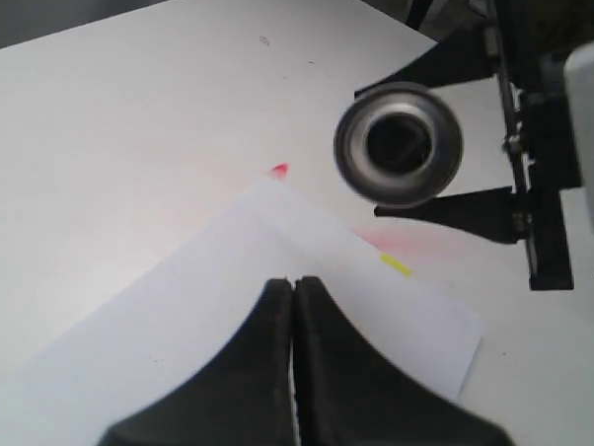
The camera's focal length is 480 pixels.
> How far is pixel [227, 143] located from pixel [584, 395]? Measure in cm. A rough figure will do. Reply in plain English.
Going straight from pixel [227, 143] to pixel [584, 395] covers 37 centimetres.
> Pick the farther one: pixel [186, 270] or pixel [485, 181]. Reply in plain English.
When pixel [186, 270] and pixel [485, 181] are compared by camera distance, the farther is pixel [485, 181].
> Depth check: is pixel [227, 143] in front of pixel [45, 346] from the camera's point of view? Yes or no?
No
> Any idea how far pixel [488, 383] is from pixel [186, 270]? Measure in cm. A rough figure will do. Reply in plain English.
Pixel [488, 383] and pixel [186, 270] are 24 centimetres apart.
